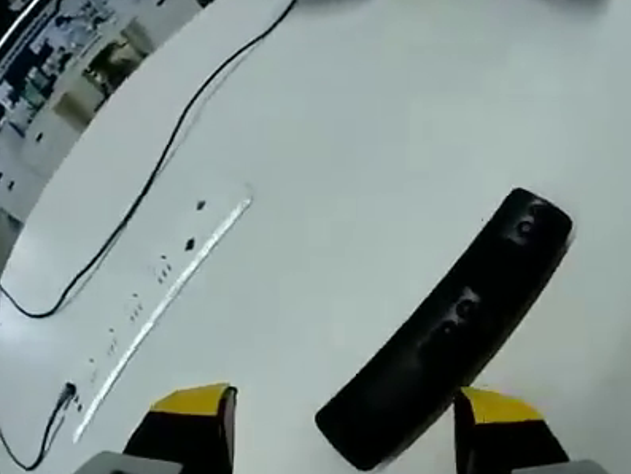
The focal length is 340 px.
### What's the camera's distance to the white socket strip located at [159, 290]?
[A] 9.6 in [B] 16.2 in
[A] 9.6 in

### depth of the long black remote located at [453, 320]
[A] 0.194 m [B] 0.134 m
[B] 0.134 m

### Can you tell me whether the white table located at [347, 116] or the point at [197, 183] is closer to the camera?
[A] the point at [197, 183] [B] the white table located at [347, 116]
[B] the white table located at [347, 116]

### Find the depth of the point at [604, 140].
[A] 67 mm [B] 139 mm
[B] 139 mm

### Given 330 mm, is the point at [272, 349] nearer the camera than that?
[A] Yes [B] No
[A] Yes

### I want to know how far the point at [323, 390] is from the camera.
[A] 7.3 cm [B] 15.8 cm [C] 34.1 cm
[B] 15.8 cm

